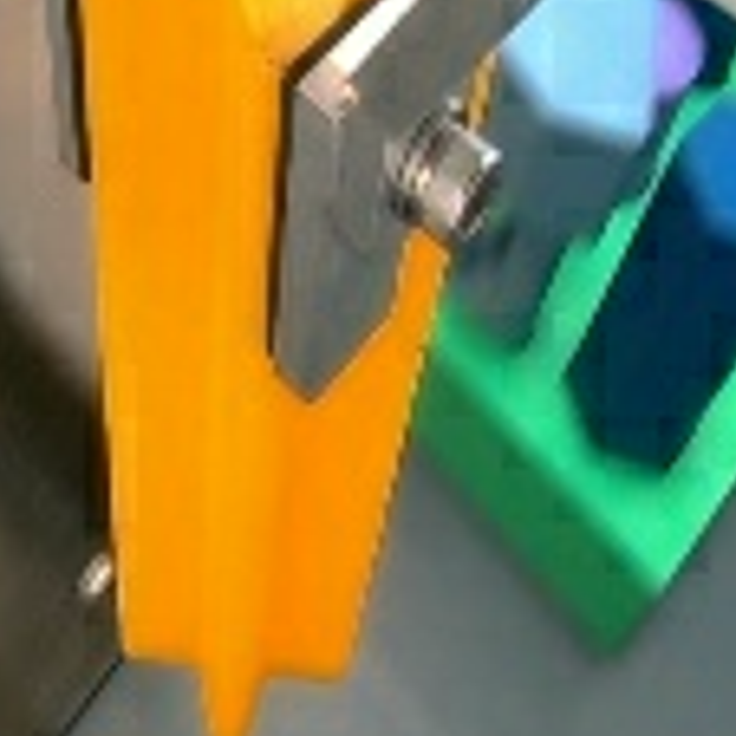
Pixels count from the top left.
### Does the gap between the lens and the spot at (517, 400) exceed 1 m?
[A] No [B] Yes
A

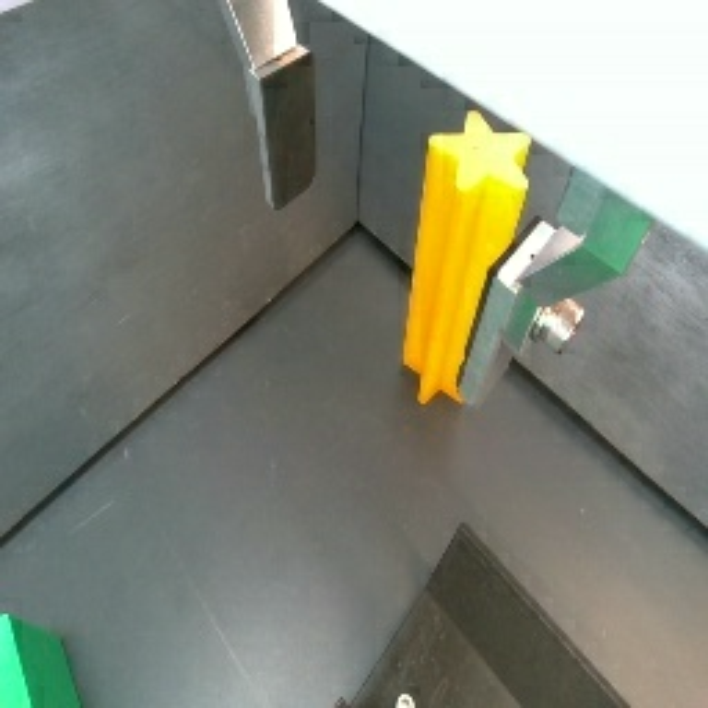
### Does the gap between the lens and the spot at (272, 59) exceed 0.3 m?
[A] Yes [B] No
B

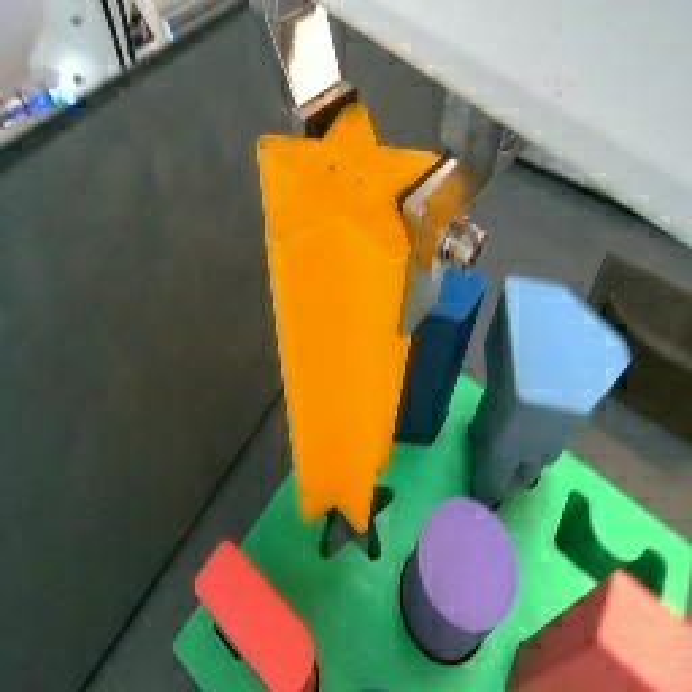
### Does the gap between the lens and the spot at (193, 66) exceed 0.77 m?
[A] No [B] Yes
A

